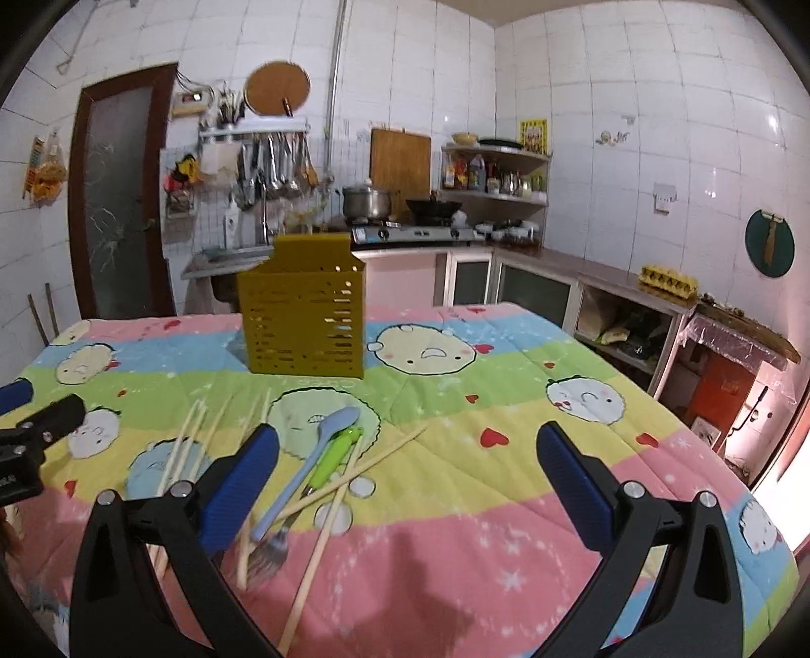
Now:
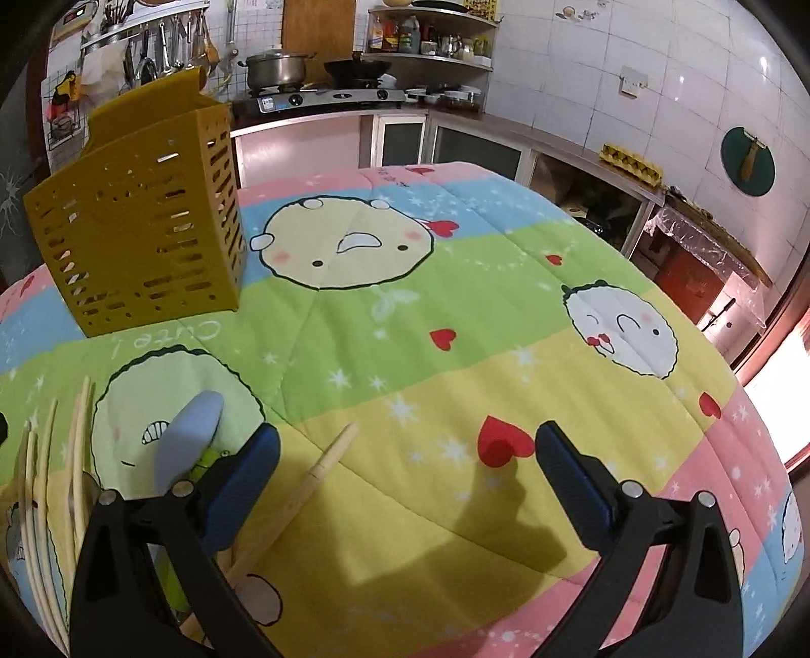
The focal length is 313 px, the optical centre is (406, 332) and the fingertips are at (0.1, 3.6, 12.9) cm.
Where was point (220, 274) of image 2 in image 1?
[358, 357]
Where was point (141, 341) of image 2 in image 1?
[303, 381]
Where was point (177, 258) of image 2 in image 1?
[335, 343]
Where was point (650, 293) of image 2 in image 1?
[612, 379]
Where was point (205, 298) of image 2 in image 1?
[346, 368]
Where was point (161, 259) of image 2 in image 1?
[325, 341]
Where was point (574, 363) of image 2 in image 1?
[542, 413]
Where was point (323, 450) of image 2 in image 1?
[406, 434]
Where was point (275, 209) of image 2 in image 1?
[383, 328]
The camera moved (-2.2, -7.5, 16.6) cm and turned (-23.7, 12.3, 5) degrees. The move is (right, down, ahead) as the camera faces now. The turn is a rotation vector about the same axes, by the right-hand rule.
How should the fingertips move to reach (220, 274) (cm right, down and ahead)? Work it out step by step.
Same point in image 1: (358, 357)
Lens distortion: too large to triangulate
Depth ≈ 16.7 cm
Right of the camera ≈ -11.5 cm
Down from the camera ≈ -3.6 cm
Offset = (right, down, depth) - fingertips = (-11.5, -3.6, 16.7) - (0.1, 3.6, 12.9) = (-11.6, -7.2, 3.8) cm
Between the fingers? no
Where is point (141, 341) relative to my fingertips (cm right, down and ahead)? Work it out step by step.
Same point in image 1: (303, 381)
Lens distortion: large, but it mostly cancels out here
With the camera's turn undone = (303, 381) rotated by (23.7, -12.3, -5) degrees = (218, 261)
Shift in y = 261 - 341 = -80 px
Pixels from centre = 261 - 332 = -71 px
Depth = (focal length · move down - pixels from centre · move ahead) / shift = (313 · (-7.5) - (-71) · 16.6) / (-80) = (-2347.5 - (-1178.6)) / (-80) = -1168.9 / (-80) = 14.6 cm
Right of the camera ≈ -16.9 cm
Down from the camera ≈ 0.6 cm
Offset = (right, down, depth) - fingertips = (-16.9, 0.6, 14.6) - (0.1, 3.6, 12.9) = (-17.0, -3.0, 1.7) cm
Between the fingers? no
